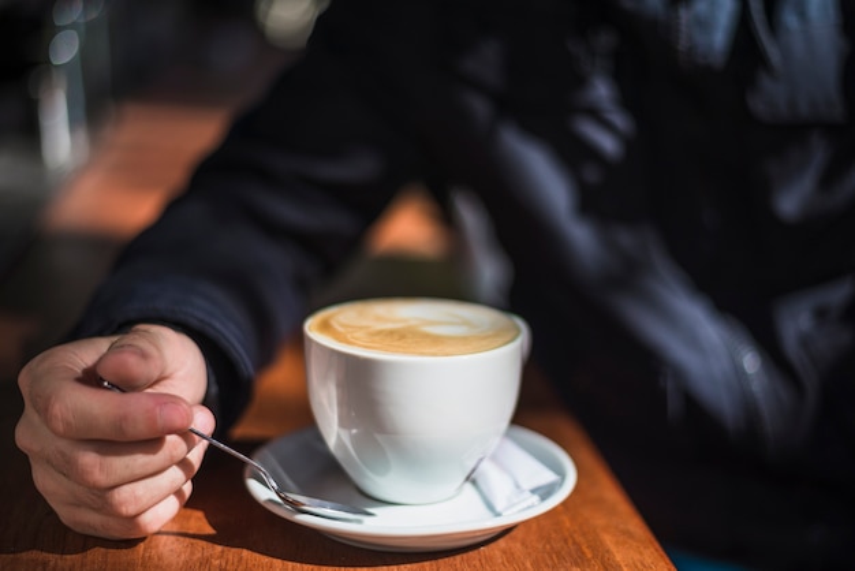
[request] Let me check the distance from the white coffee cup at (413, 391) to the white saucer at (395, 519). Answer in cm. Use a full sentence.
[reply] Measured point to point, the white coffee cup at (413, 391) and the white saucer at (395, 519) are 6.4 cm apart.
[request] Find the depth of the spot at (514, 465). Answer in cm. Use a full sentence.
[reply] The spot at (514, 465) has a depth from the camera of 75.4 cm.
[request] What's the camera's distance to the white saucer? Answer in cm. Tell me briefly.
[reply] The scene depth at the white saucer is 69.9 cm.
[request] Quick one: depth of the spot at (750, 405)? Answer in cm. Use a full sentence.
[reply] The z-distance from the camera to the spot at (750, 405) is 97.7 cm.
[request] What is the distance between the camera and the white coffee cup? Answer in cm. Use a full sentence.
[reply] From the viewpoint of this photo, the white coffee cup is 68.0 cm away.
